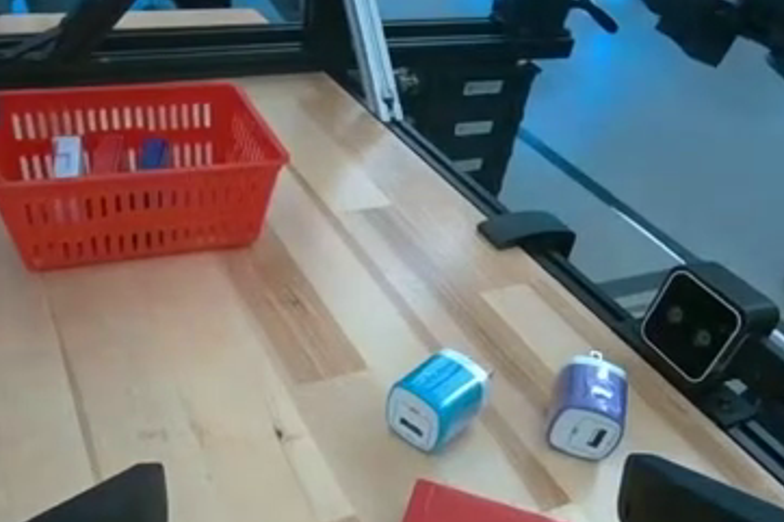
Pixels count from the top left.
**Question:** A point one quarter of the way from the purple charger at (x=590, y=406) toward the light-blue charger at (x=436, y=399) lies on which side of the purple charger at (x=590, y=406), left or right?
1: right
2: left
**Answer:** 2

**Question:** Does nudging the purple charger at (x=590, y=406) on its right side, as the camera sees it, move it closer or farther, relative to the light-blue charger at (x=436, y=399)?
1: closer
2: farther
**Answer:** 1

